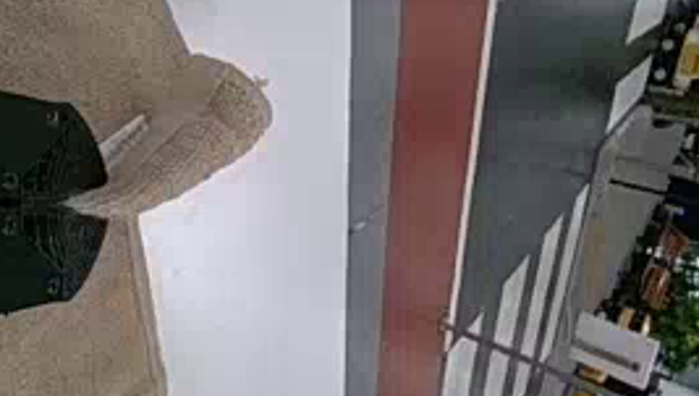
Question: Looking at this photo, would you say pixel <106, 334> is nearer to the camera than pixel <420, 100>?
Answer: yes

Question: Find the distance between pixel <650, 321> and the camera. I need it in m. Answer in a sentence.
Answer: The z-distance from the camera to pixel <650, 321> is 9.44 m.

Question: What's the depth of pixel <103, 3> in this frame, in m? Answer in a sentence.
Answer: Pixel <103, 3> has a depth from the camera of 0.26 m.

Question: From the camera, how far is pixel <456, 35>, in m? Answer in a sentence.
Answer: The camera sees pixel <456, 35> at a depth of 2.59 m.

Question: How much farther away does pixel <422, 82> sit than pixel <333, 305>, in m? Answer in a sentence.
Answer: Depth-wise, pixel <422, 82> exceeds pixel <333, 305> by 1.89 m.

